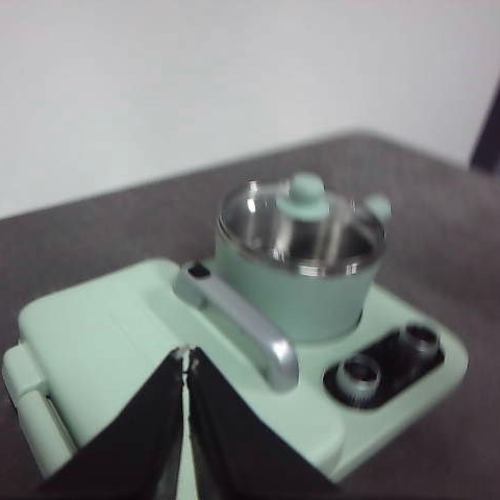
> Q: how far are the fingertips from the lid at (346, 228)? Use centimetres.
Approx. 40.1 cm.
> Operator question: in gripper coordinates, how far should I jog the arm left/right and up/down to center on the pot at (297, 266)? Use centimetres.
Right by 9.2 cm and down by 8.0 cm.
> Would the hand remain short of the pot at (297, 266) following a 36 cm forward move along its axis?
No.
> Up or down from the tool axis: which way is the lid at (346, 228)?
Down.
